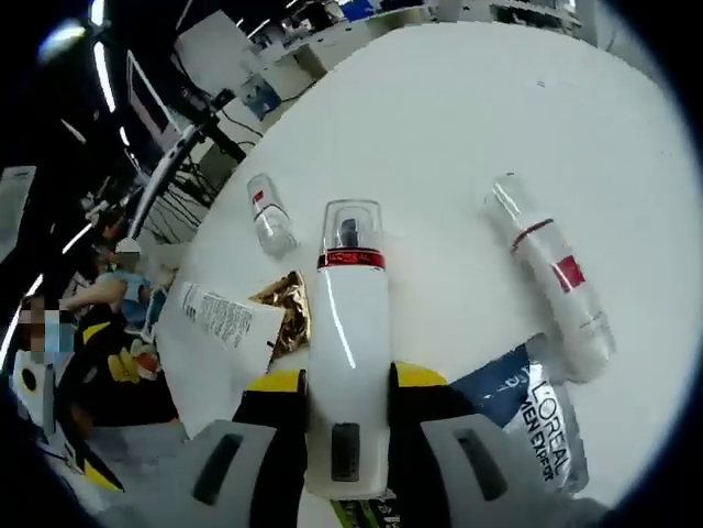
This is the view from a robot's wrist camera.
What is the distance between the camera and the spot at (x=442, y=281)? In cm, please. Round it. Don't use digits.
thirteen centimetres
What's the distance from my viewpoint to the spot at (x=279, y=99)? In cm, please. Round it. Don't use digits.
two hundred eighty-four centimetres
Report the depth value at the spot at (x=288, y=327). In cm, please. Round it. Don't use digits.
seventeen centimetres
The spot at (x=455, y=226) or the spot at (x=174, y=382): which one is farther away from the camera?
the spot at (x=174, y=382)
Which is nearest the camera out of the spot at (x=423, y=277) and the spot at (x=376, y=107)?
the spot at (x=423, y=277)
